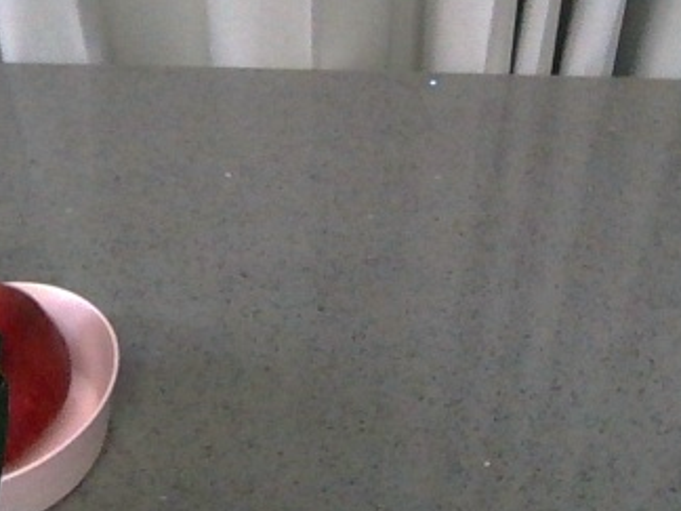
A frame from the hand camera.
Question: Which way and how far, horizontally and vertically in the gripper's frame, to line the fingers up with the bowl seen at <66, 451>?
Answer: left: 9.6 cm, down: 18.8 cm

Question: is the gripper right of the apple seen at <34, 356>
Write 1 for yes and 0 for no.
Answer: 1

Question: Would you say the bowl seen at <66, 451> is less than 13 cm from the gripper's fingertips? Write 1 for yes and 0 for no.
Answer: 0

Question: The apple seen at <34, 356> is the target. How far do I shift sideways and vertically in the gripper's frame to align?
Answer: left: 11.5 cm, down: 16.9 cm

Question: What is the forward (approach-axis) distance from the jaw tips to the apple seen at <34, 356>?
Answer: 19.7 cm

